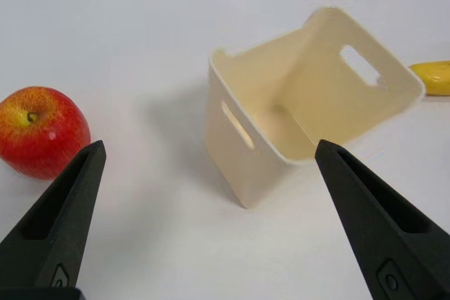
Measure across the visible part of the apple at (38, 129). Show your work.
Real span ~ 7.3 cm
Edges: (6, 162), (69, 98)
Apparent span = sqrt((69 - 6)**2 + (162 - 98)**2) = 90 px
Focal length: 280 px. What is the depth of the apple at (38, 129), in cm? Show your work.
Depth = focal length * real span / apparent span = 280 * 7.3 / 90 = 22.7 cm
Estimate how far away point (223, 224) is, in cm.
26.7
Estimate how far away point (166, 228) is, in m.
0.26
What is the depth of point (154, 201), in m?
0.28
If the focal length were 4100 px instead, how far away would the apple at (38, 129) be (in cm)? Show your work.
Depth = focal length * real span / apparent span = 4100 * 7.3 / 90 = 332.6 cm
